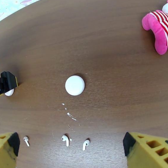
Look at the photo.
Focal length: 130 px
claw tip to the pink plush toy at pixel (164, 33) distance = 28.9 centimeters
